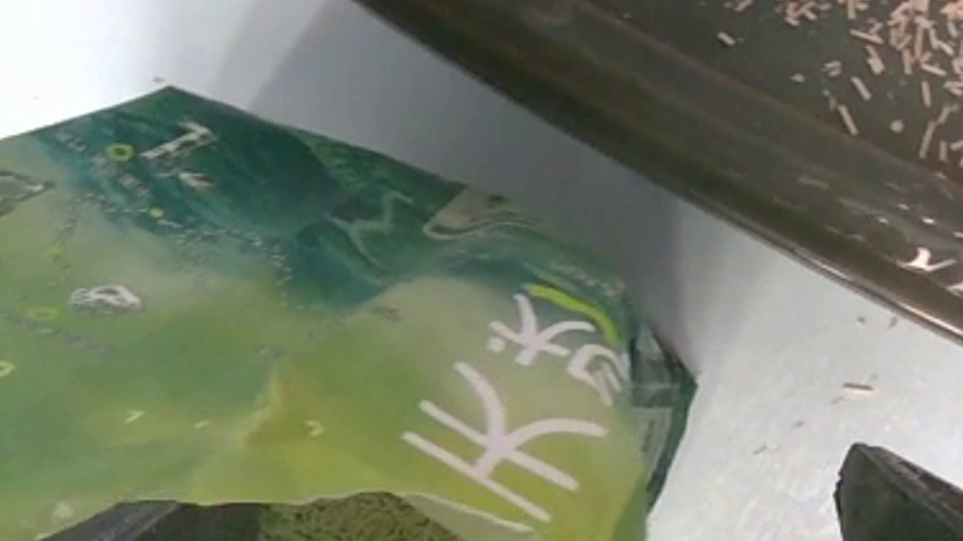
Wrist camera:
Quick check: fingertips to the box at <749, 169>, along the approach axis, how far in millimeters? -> 119
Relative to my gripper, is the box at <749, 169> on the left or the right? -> right
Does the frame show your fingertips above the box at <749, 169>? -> no
